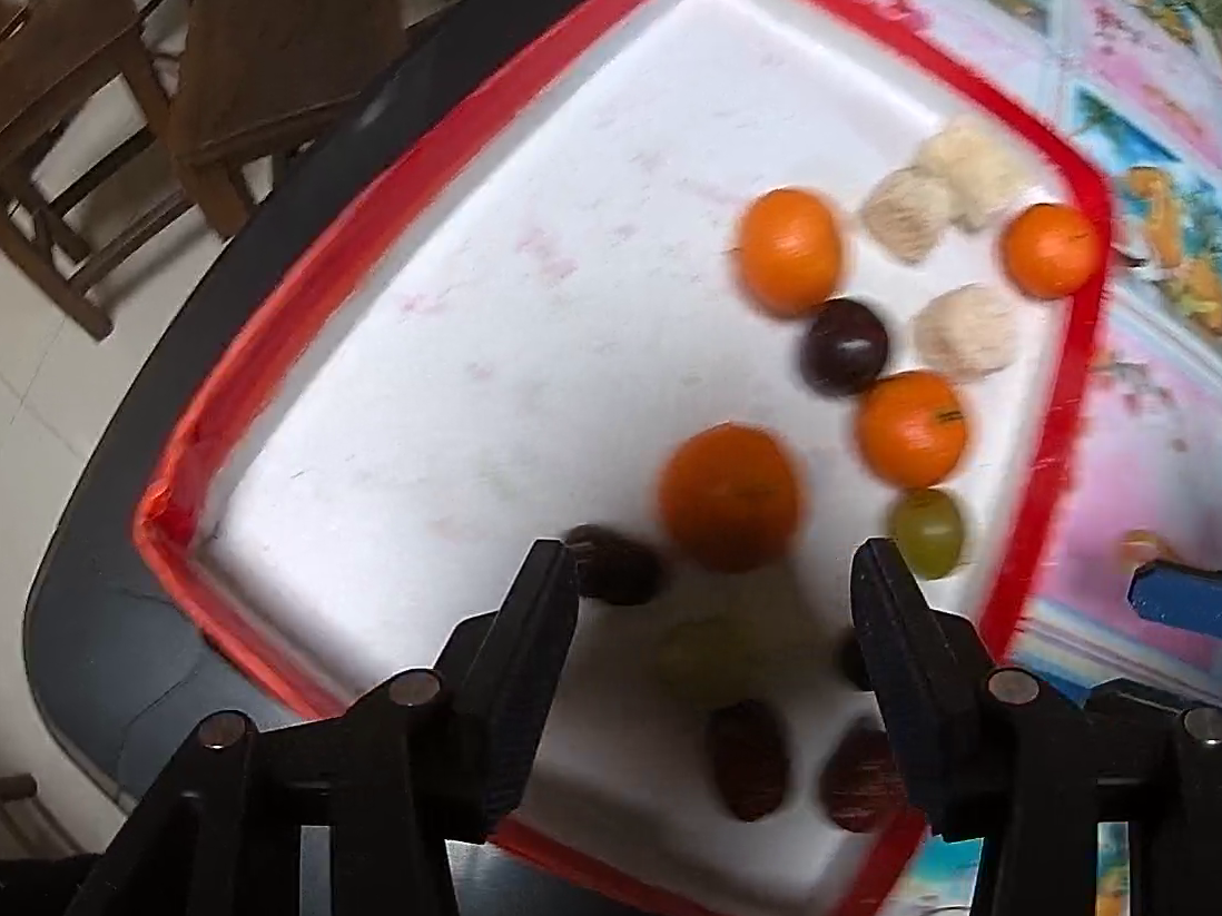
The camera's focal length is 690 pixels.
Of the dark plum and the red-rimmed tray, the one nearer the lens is the red-rimmed tray.
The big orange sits 15.4 cm from the camera.
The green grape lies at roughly 15.0 cm from the camera.
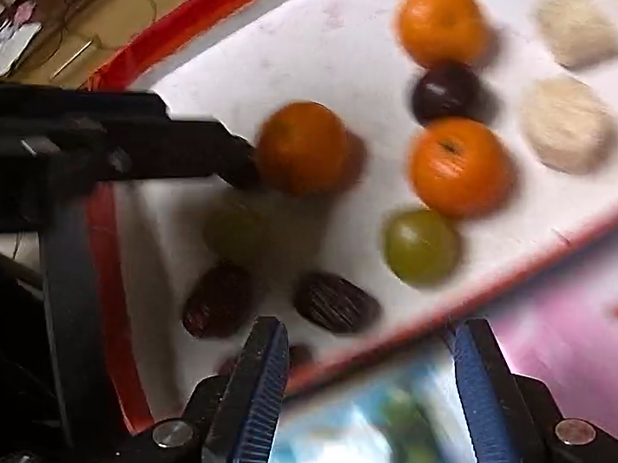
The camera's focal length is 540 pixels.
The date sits 17.8 cm from the camera.
